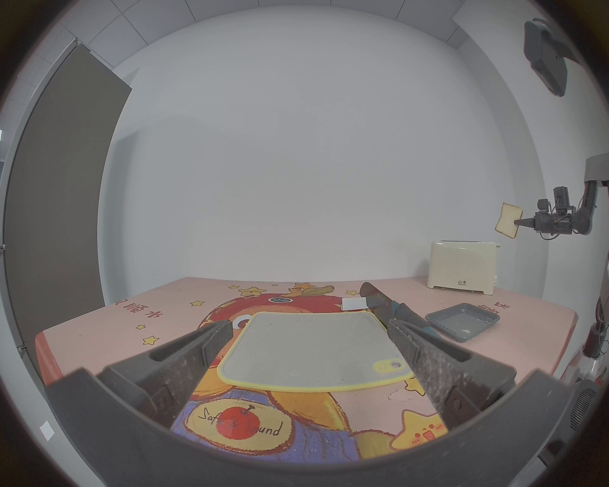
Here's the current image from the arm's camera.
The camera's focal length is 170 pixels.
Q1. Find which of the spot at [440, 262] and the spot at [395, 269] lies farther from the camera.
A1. the spot at [395, 269]

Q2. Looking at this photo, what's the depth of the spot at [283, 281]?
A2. roughly 60.7 centimetres

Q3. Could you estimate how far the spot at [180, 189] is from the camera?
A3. roughly 58.6 centimetres

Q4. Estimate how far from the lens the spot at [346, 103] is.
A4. roughly 58.0 centimetres

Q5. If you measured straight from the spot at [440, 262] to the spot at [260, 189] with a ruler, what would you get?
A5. roughly 67.3 centimetres

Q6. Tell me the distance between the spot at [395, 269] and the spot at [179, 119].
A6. roughly 122.5 centimetres

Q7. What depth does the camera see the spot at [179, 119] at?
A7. roughly 57.1 centimetres

